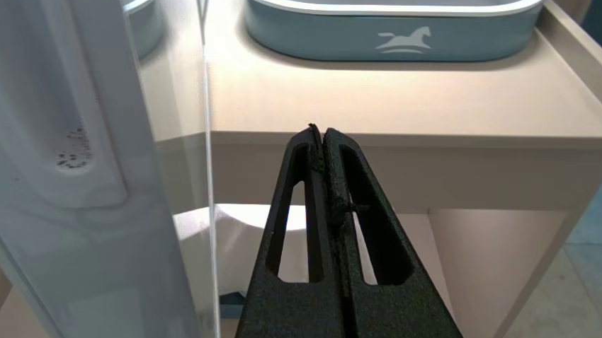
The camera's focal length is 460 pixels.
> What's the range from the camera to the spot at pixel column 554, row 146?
41.5 cm
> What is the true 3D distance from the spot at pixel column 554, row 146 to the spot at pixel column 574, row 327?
111.5 cm
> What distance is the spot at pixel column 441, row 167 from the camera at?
43.1 cm
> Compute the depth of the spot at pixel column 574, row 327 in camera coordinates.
128.6 cm
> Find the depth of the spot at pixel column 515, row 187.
45.6 cm
